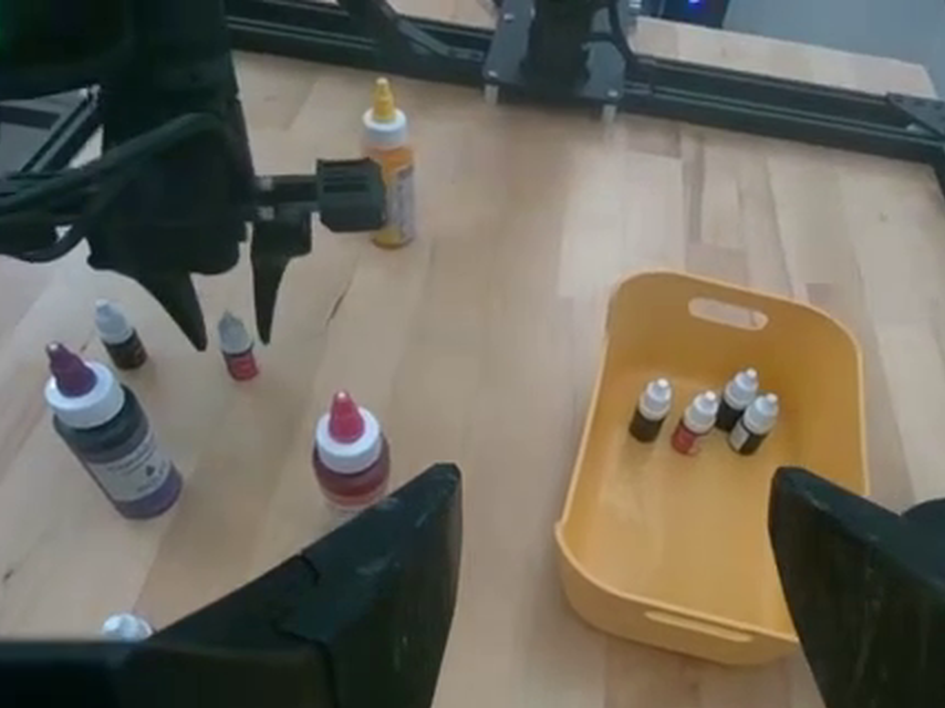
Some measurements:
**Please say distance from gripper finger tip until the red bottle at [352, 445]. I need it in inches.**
roughly 8.6 inches

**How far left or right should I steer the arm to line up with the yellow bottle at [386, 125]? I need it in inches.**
left 4.4 inches

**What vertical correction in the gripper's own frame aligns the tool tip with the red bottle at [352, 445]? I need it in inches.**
down 2.9 inches

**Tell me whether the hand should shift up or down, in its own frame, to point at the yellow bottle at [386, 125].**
up

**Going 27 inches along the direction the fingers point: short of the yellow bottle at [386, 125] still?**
no

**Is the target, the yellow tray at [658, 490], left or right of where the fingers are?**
right

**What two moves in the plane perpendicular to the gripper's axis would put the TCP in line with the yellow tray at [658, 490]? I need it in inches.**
right 2.2 inches, down 5.7 inches

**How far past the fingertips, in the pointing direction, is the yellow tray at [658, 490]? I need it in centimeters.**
roughly 28.0 centimeters

